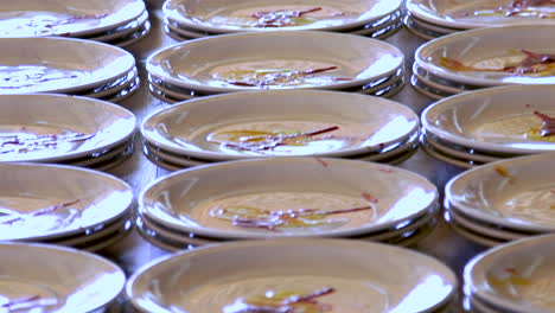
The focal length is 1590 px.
| length of the white plate near (291, 193) | 0.27m |
